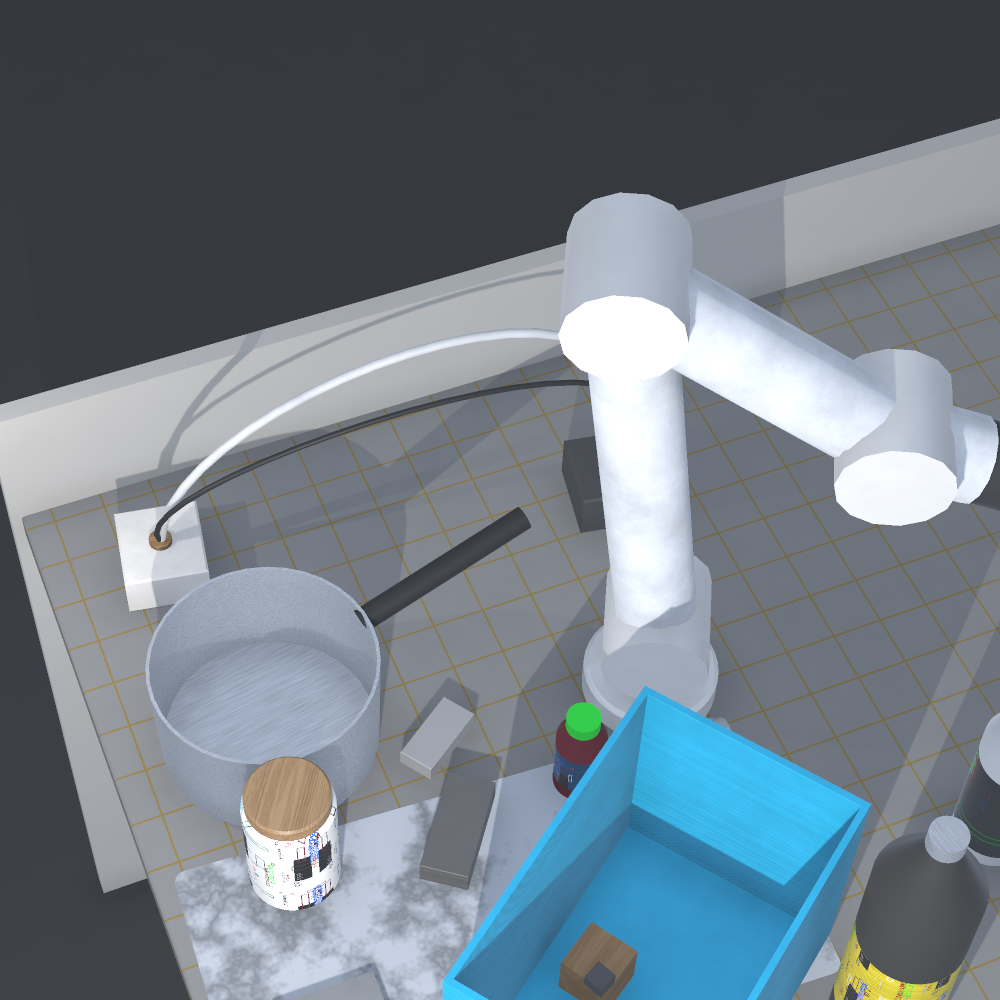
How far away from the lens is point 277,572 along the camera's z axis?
1.984 m

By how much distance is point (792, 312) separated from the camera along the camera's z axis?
91.87 inches

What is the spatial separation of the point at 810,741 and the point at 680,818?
18.3 centimetres

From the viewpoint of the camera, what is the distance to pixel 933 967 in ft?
5.557

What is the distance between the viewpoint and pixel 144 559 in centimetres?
206.9

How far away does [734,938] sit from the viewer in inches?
74.87

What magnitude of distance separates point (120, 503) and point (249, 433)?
26.3 cm

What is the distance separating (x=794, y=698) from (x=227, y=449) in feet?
1.835

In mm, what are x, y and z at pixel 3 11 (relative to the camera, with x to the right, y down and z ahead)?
(-819, -806, 3722)

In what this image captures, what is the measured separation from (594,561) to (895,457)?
1.683ft

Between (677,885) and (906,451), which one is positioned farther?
(677,885)

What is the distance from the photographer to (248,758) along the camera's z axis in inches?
78.49

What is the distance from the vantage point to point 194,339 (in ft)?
10.838

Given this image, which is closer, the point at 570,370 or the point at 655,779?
the point at 655,779

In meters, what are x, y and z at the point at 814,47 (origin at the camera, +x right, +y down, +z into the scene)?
(0.519, -0.746, 3.719)

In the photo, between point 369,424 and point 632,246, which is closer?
point 632,246

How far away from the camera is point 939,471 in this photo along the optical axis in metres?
1.684
